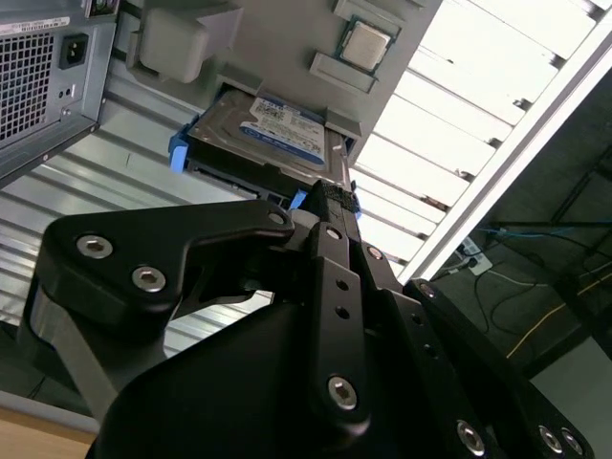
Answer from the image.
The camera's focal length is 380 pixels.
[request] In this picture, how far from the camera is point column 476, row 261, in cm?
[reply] About 141.8 cm
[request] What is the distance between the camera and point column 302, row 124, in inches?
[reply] About 11.7 in
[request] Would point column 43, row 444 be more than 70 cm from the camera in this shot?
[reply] Yes
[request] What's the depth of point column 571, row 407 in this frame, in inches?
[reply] About 61.0 in
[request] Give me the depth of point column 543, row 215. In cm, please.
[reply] About 129.6 cm
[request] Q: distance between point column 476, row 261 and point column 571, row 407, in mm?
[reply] About 780 mm
